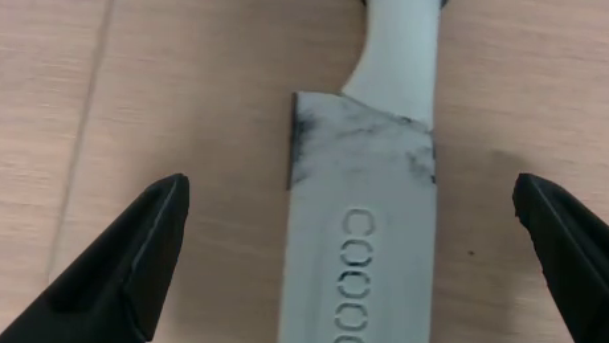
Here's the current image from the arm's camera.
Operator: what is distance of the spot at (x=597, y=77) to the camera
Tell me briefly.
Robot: 14 centimeters, roughly.
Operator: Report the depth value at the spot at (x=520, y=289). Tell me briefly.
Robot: Roughly 13 centimeters.
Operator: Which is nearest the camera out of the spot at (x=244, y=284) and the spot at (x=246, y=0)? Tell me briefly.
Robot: The closer one is the spot at (x=244, y=284).
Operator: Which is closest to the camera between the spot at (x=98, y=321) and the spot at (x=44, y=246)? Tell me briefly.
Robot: The spot at (x=98, y=321) is closer.
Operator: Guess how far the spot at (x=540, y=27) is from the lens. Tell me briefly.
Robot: It's 15 centimeters away.
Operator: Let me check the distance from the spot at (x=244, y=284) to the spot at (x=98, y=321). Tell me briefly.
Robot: ~6 centimeters
